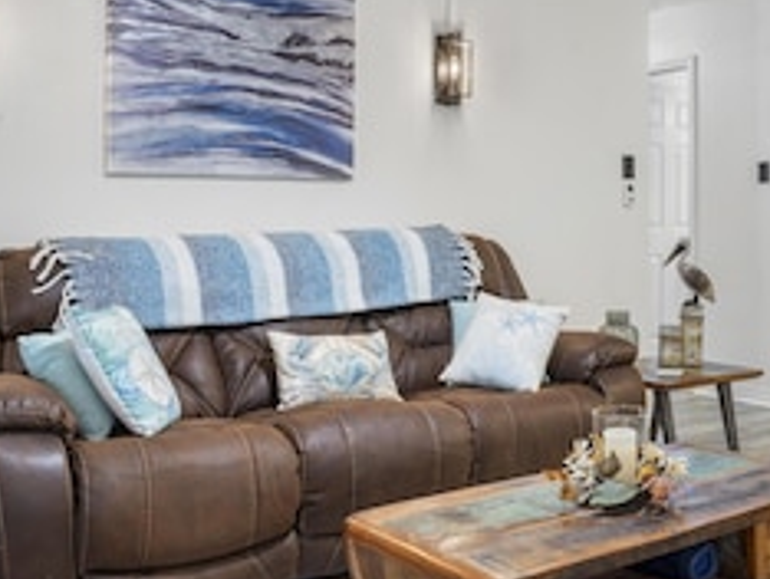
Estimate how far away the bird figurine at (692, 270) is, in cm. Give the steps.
Opposite edges: (679, 237), (713, 304)
Real span ≈ 32.3 cm
Span in pixels = √((713 − 679)² + (304 − 237)²) = 75 px
Focal length ≈ 1040 px
Depth = focal length × real span ÷ span in pixels = 1040 × 32.3 ÷ 75 = 447.9 cm
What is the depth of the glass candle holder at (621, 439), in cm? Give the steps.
Opposite edges: (618, 404), (618, 480)
Real span ≈ 17.3 cm
Span in pixels = 480 − 404 = 76 px
Depth = focal length × real span ÷ span in pixels = 1040 × 17.3 ÷ 76 = 236.7 cm
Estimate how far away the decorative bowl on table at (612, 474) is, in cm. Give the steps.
Opposite edges: (557, 471), (682, 485)
Real span ≈ 28.1 cm
Span in pixels = √((682 − 557)² + (485 − 471)²) = 126 px
Depth = focal length × real span ÷ span in pixels = 1040 × 28.1 ÷ 126 = 231.9 cm
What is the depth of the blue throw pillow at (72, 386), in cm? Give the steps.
Opposite edges: (34, 333), (96, 440)
Real span ≈ 35.7 cm
Span in pixels = √((96 − 34)² + (440 − 333)²) = 124 px
Depth = focal length × real span ÷ span in pixels = 1040 × 35.7 ÷ 124 = 299.4 cm
